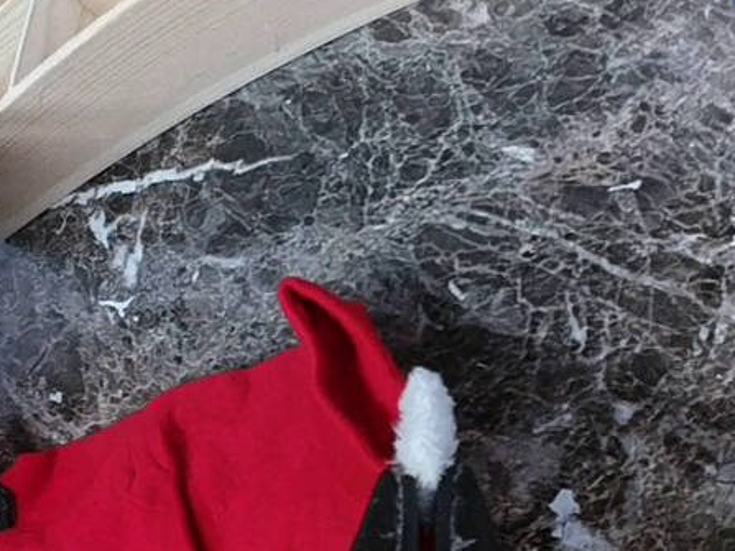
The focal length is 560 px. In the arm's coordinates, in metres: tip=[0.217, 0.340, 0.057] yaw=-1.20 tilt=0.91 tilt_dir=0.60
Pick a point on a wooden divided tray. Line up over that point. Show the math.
Wooden divided tray: at (112, 22)
Spot straight below the gripper: (488, 462)
Error right in the picture ≈ -0.098 m
Error up in the picture ≈ 0.118 m
Picture right, in the arm's axes = (cos(yaw), sin(yaw)) = (cos(-1.20), sin(-1.20)) = (0.362, -0.932)
Picture up, in the arm's axes = (-sin(yaw), cos(yaw)) = (0.932, 0.362)
Move = error right × picture right + error up × picture up = -0.098 × (0.362, -0.932) + 0.118 × (0.932, 0.362) = (0.075, 0.134) m
New position = tip + move = (0.217, 0.340) + (0.075, 0.134) = (0.292, 0.474) m
Distance to move = √(0.075² + 0.134²) = 0.154 m
Lined up to begin with (within 0.02 m)? 0.154 ≥ 0.02, so no
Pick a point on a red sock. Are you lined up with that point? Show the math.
Red sock: at (184, 533)
Spot straight below the gripper: (488, 462)
Error right in the picture ≈ -0.081 m
Error up in the picture ≈ -0.024 m
Picture right, in the arm's axes = (cos(yaw), sin(yaw)) = (cos(-1.20), sin(-1.20)) = (0.362, -0.932)
Picture up, in the arm's axes = (-sin(yaw), cos(yaw)) = (0.932, 0.362)
Move = error right × picture right + error up × picture up = -0.081 × (0.362, -0.932) + (-0.024) × (0.932, 0.362) = (-0.052, 0.067) m
New position = tip + move = (0.217, 0.340) + (-0.052, 0.067) = (0.165, 0.407) m
Distance to move = √((-0.052)² + 0.067²) = 0.085 m
Lined up (within 0.02 m)? 0.085 ≥ 0.02, so no
